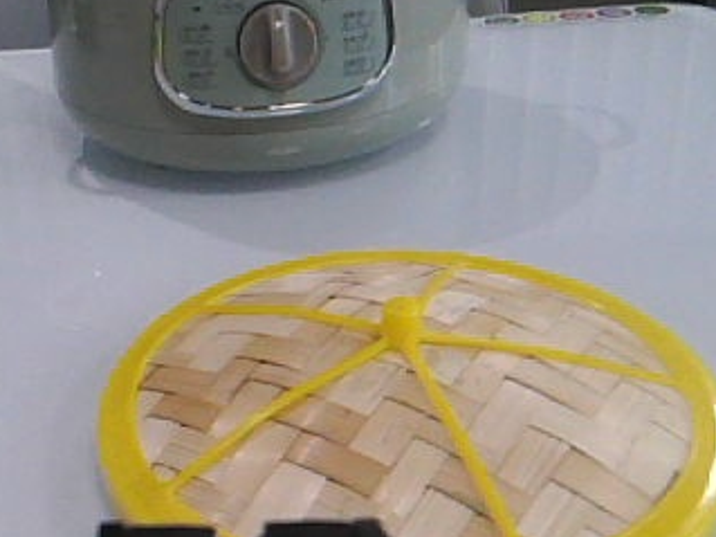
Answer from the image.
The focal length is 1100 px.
nearer the camera, the spot at pixel x=59, y=73 or the spot at pixel x=499, y=502: The spot at pixel x=499, y=502
the spot at pixel x=654, y=277 z distance from camera: 52 cm
camera-to-spot at pixel x=34, y=405 distance: 42 cm
the spot at pixel x=138, y=450 range from camera: 37 cm
depth reading for the spot at pixel x=658, y=243: 55 cm
the spot at pixel x=178, y=93 z distance from camera: 56 cm
Distance (the spot at pixel x=138, y=450, the spot at pixel x=178, y=93): 24 cm
